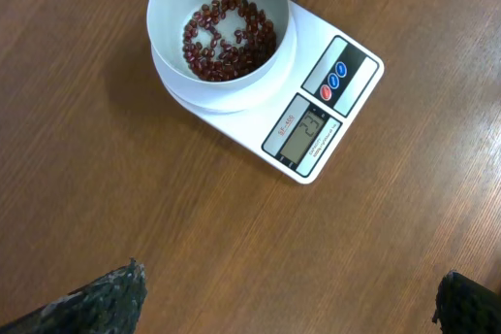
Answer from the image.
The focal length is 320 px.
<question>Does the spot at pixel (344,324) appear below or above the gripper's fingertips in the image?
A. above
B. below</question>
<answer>B</answer>
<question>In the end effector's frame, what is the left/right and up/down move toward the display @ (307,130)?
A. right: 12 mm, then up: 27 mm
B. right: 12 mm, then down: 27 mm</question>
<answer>B</answer>
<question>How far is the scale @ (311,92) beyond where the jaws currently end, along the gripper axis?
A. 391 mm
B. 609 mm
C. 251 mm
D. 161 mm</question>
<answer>C</answer>
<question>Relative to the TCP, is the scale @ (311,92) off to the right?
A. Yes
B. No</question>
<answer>A</answer>
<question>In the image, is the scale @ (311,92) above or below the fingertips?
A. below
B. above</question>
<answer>B</answer>
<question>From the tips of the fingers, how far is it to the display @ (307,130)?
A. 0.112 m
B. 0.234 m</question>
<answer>B</answer>
